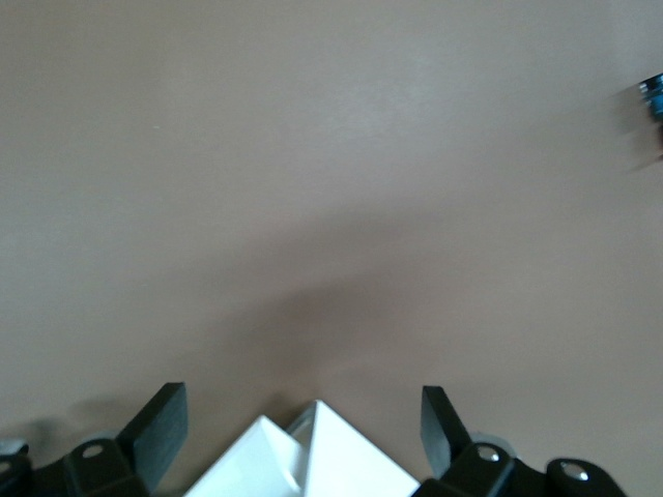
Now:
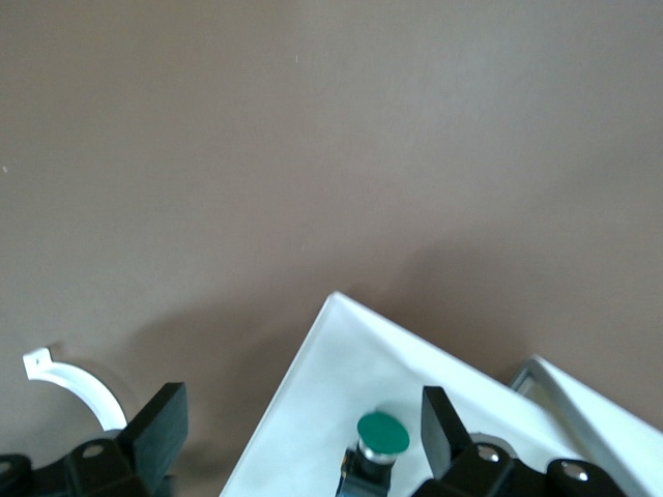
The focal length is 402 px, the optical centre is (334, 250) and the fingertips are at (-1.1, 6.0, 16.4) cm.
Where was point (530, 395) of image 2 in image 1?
[303, 430]
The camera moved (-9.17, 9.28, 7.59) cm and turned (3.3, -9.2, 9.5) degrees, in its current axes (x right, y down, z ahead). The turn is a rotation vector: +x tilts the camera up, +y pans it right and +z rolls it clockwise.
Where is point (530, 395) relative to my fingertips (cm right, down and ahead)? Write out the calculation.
Same point in image 1: (303, 430)
Lens distortion: small
With the camera's turn undone = (303, 430) rotated by (-3.3, 9.2, -9.5) degrees = (401, 457)
Shift in x = 401 - 530 = -129 px
Pixels from centre = 401 - 334 = 67 px
Depth = (focal length · move right - pixels from centre · move ahead) / shift = (402 · (-9.17) - 67 · 7.59) / (-129) = (-3686.34 - 508.53) / (-129) = -4194.87 / (-129) = 32.5 cm
Right of the camera ≈ 16.1 cm
Down from the camera ≈ 11.9 cm
From the fingertips = (right, down, depth) - fingertips = (16.1, 11.9, 32.5) - (-1.1, 6.0, 16.4) = (17.2, 5.9, 16.1) cm
Would the fingertips close on that exact spot? no
